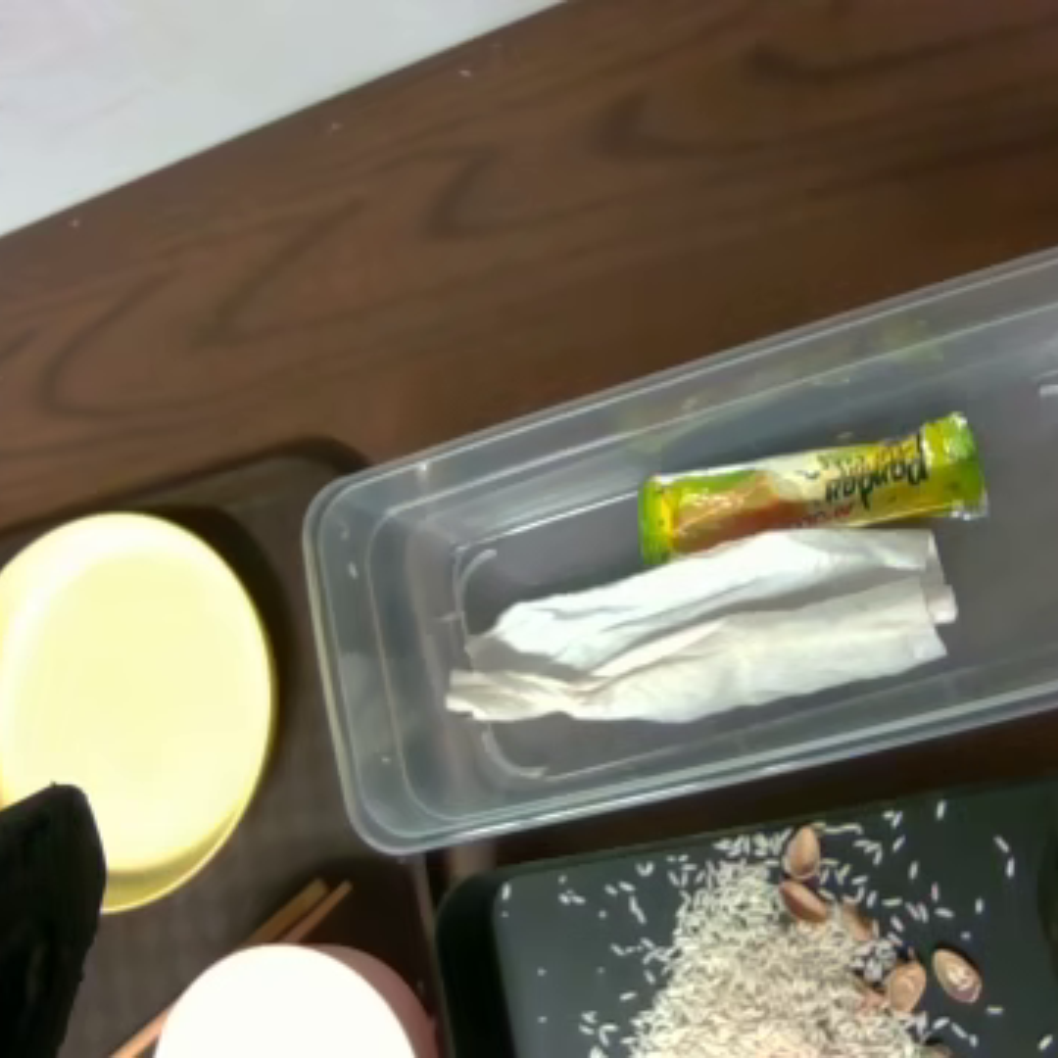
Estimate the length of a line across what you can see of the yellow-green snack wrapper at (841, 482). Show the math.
Physical size ≈ 12.8 cm
Endpoints: (642, 512), (977, 463)
Size in the image = √((977 − 642)² + (512 − 463)²) = 339 px
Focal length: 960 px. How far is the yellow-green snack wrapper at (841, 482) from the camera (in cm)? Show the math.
Depth = focal length × physical size ÷ size in the image = 960 × 12.8 ÷ 339 = 36.2 cm
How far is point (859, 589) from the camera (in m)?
0.358
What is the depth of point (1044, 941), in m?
0.345
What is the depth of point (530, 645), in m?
0.398
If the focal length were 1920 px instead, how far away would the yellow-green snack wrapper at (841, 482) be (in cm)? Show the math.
Depth = focal length × physical size ÷ size in the image = 1920 × 12.8 ÷ 339 = 72.5 cm
